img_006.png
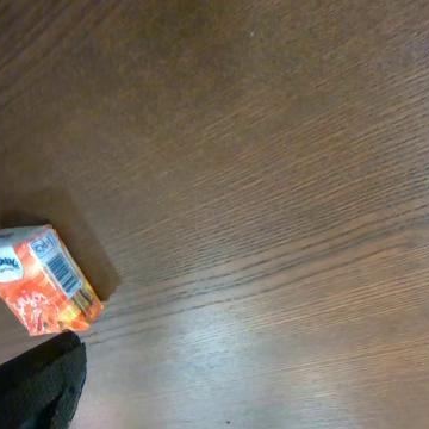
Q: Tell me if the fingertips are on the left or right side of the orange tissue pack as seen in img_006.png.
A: right
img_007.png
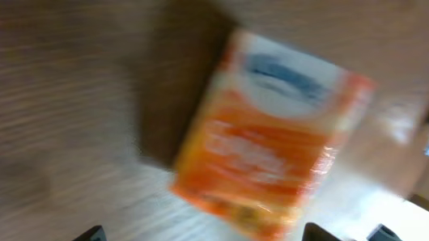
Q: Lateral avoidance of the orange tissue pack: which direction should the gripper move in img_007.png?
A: left
